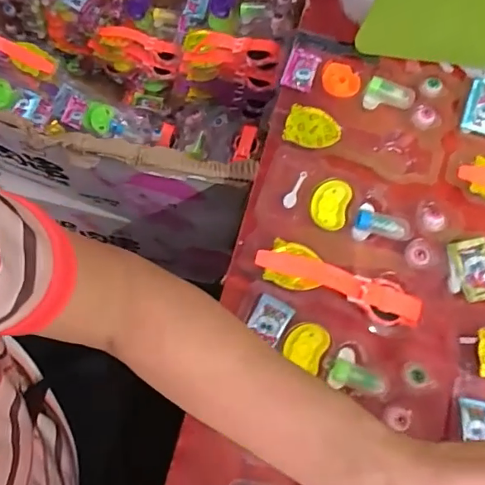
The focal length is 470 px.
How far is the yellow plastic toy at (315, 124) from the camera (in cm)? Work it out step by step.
Endpoints: (282, 131), (341, 131)
Physical span: about 5.7 cm
Apparent span = 341 - 282 = 59 px
Distance from the camera = focal length * physical span / apparent span = 470 * 5.7 / 59 = 45.4 cm
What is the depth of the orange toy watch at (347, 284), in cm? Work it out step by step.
Endpoints: (255, 255), (420, 315)
Physical span: about 15.2 cm
Apparent span = sqrt((420 - 255)^2 + (315 - 255)^2) = 176 px
Distance from the camera = focal length * physical span / apparent span = 470 * 15.2 / 176 = 40.6 cm
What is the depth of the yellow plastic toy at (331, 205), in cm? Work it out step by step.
Endpoints: (331, 178), (331, 232)
Physical span: about 4.9 cm
Apparent span = 232 - 178 = 54 px
Distance from the camera = focal length * physical span / apparent span = 470 * 4.9 / 54 = 42.6 cm
